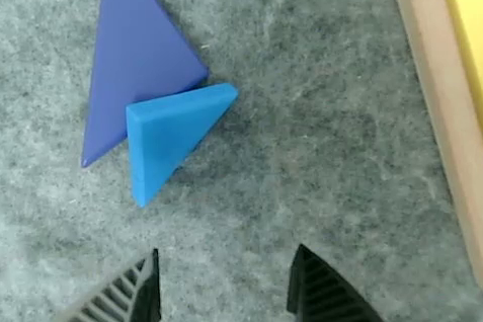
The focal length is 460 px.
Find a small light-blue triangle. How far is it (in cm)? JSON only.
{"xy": [168, 132], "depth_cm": 13.6}
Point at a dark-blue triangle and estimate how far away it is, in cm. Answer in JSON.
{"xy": [132, 55], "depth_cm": 13.8}
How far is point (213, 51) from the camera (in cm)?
14.8
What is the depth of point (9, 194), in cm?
15.3
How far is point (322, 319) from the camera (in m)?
0.10
